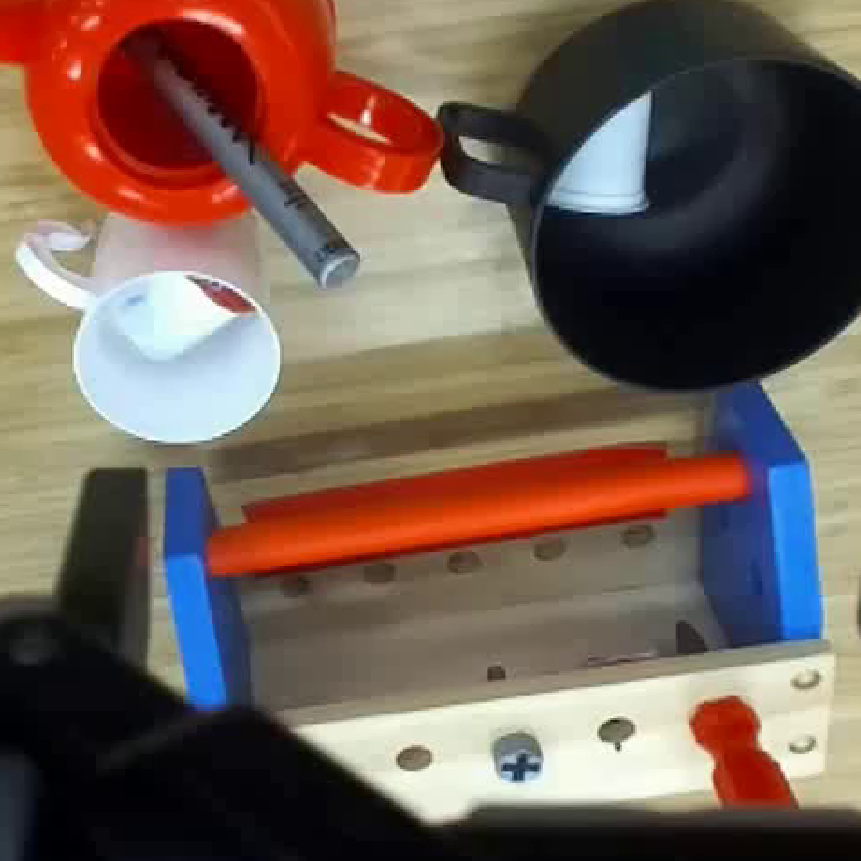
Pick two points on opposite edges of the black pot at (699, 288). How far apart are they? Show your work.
Real size: about 14.1 cm
Edge pixels: (599, 21), (791, 363)
Apparent size = sqrt((791 - 599)^2 + (363 - 21)^2) = 392 px
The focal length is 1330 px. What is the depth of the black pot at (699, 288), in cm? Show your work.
Depth = focal length * real size / apparent size = 1330 * 14.1 / 392 = 47.8 cm
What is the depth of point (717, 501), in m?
0.563
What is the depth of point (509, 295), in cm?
55.9
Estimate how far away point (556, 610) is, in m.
0.631
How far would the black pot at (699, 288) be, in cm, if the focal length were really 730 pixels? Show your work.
Depth = focal length * real size / apparent size = 730 * 14.1 / 392 = 26.3 cm
